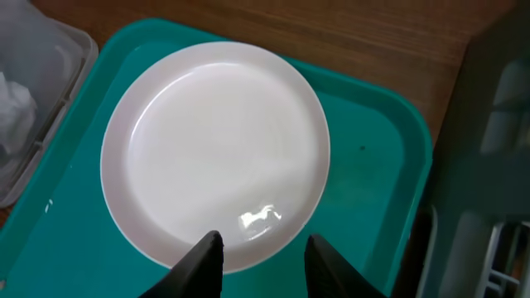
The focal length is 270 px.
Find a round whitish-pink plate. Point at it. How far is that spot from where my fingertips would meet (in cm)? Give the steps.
Where the fingertips would meet: at (262, 246), depth ≈ 9.5 cm
Round whitish-pink plate: at (210, 153), depth ≈ 23.0 cm
Ahead = object depth − fingertip depth = 23.0 − 9.5 = 13.5 cm
Right of the fingertips ≈ -4.4 cm
Down from the fingertips ≈ -3.0 cm
Total distance = √(ahead² + right² + down²) = √(13.5² + (-4.4)² + (-3.0)²) = 14.5 cm
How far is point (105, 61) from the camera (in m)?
0.256
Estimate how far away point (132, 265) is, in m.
0.222
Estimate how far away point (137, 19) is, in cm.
28.0
